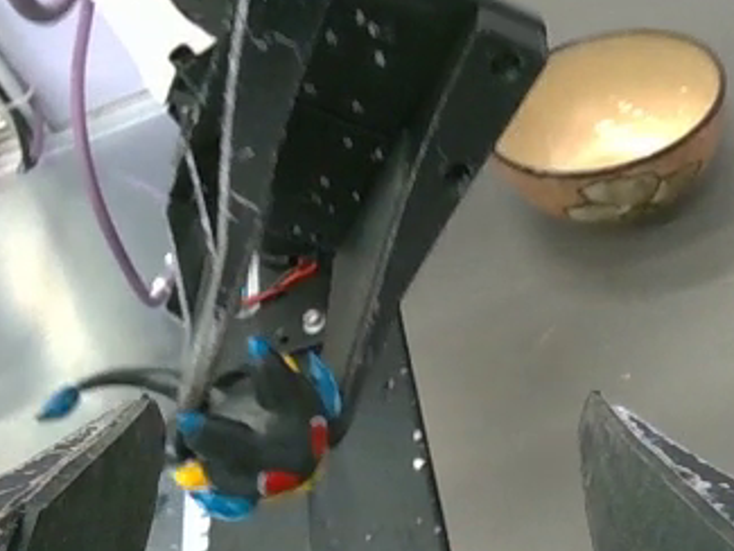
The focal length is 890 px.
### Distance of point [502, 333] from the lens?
18.5 inches

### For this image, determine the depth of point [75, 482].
4.3 inches

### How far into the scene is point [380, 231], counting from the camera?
9.8 inches

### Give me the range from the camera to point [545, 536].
14.9 inches

